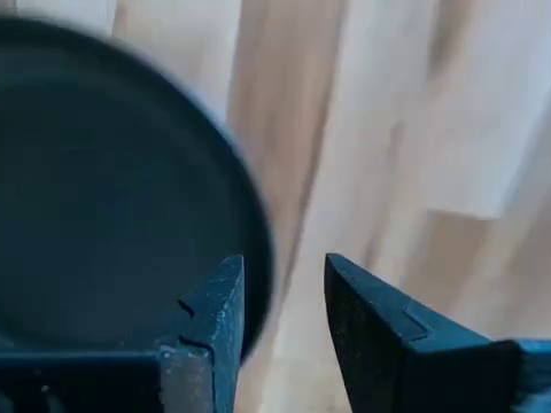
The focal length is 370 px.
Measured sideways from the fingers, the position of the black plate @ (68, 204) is 10 cm to the left.
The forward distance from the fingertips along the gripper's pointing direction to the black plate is 7 cm.
